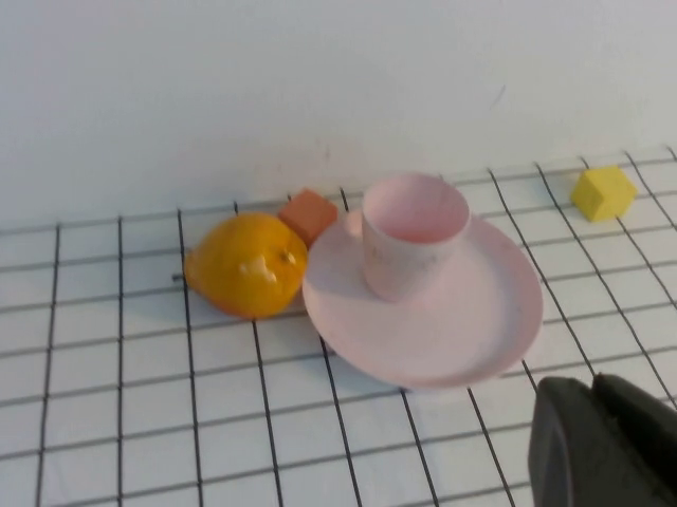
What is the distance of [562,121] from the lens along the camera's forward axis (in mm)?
616

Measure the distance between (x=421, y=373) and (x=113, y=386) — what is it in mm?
223

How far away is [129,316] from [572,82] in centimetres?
42.8

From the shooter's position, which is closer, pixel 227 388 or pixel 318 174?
pixel 227 388

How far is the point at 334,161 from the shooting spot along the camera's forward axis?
58.0cm

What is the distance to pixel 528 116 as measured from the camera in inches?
23.60

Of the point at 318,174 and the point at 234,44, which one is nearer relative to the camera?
the point at 234,44

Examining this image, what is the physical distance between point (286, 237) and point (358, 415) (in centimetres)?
14.1

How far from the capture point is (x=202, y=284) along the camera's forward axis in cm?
47.3

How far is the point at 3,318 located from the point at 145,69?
0.710 feet

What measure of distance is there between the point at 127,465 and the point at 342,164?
30.8cm

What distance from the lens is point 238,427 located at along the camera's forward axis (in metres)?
0.448

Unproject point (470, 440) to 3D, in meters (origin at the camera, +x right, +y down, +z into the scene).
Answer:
(0.091, 0.128, 0.455)

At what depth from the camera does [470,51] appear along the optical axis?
0.519 m

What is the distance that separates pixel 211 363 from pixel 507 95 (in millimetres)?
342

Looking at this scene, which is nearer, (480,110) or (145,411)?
(145,411)

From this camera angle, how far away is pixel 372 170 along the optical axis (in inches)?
23.71

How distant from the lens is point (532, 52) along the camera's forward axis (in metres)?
0.537

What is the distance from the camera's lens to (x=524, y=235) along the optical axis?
0.593 m

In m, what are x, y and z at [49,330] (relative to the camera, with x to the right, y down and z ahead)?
(-0.219, 0.053, 0.487)

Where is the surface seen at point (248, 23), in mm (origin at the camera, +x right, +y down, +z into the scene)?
(-64, -164, 449)
